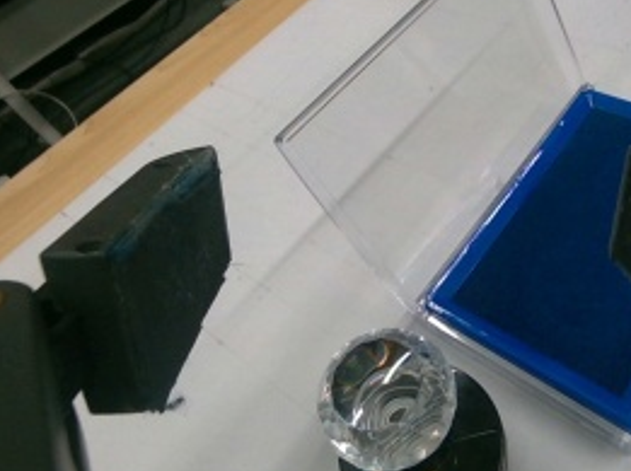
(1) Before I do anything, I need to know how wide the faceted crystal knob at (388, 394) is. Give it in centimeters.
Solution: 3.3 centimeters
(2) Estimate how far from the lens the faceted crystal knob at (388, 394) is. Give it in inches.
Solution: 4.9 inches
